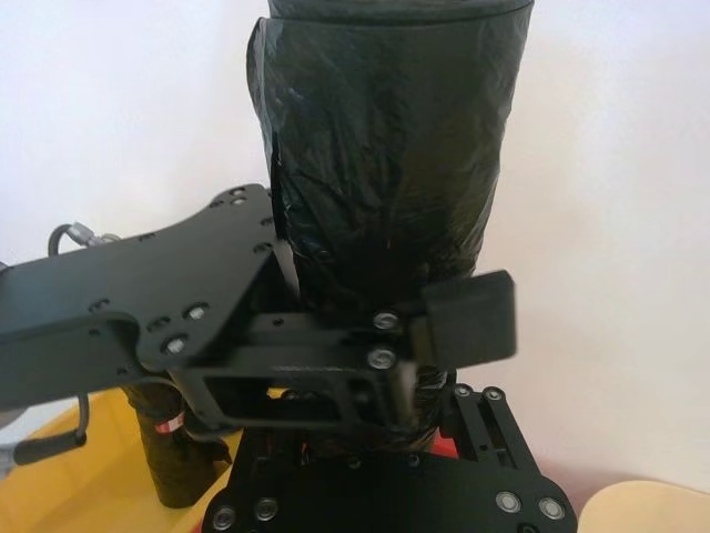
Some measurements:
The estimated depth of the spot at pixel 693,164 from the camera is 7.5 inches.
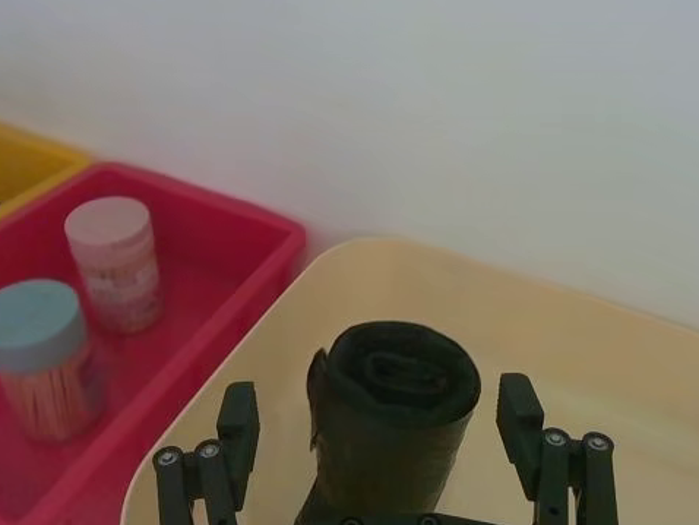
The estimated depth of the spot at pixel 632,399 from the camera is 13.7 inches.
